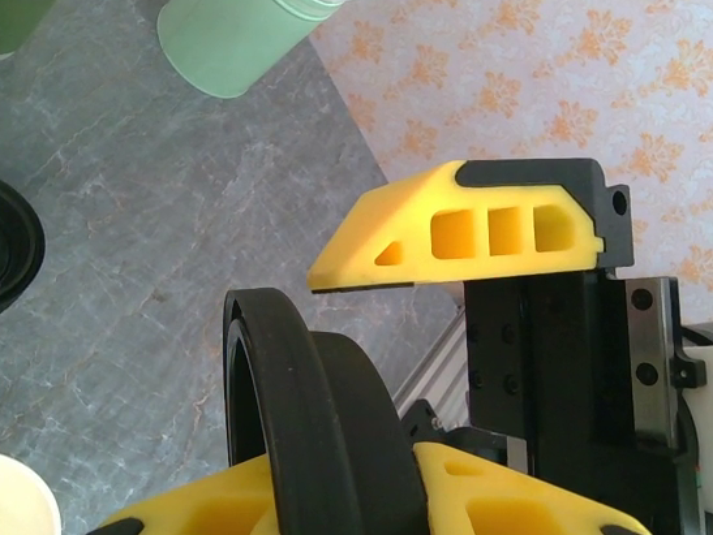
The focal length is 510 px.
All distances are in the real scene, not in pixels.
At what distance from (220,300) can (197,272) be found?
3.2 cm

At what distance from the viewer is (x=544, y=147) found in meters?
0.62

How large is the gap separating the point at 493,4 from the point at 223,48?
0.31m

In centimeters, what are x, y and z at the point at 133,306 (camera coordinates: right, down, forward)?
(-17.3, 3.1, 39.9)

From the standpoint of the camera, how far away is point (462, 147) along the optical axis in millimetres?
670

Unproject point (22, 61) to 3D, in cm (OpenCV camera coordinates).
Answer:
(-25.3, -15.6, 39.0)

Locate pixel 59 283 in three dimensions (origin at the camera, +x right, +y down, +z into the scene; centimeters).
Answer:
(-21.2, 1.1, 36.6)

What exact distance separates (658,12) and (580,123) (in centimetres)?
12.6

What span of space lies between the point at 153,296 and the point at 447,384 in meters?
0.39

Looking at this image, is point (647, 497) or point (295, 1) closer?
point (647, 497)

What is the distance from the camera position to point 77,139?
0.40 metres

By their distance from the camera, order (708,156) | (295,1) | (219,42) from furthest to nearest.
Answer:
(708,156), (219,42), (295,1)

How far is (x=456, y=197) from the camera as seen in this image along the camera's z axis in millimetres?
109

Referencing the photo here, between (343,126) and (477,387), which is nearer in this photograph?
(477,387)

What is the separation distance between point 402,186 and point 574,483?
0.10m

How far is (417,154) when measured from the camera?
70.9cm

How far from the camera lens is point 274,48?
1.516ft

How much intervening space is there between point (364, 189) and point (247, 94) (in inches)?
7.09

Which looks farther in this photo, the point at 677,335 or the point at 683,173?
the point at 683,173

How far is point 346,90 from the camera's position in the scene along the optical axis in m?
0.72

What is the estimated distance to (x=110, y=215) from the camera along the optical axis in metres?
0.41

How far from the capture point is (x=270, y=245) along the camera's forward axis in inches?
20.10

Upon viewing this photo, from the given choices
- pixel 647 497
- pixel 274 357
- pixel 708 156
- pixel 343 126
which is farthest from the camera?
pixel 343 126
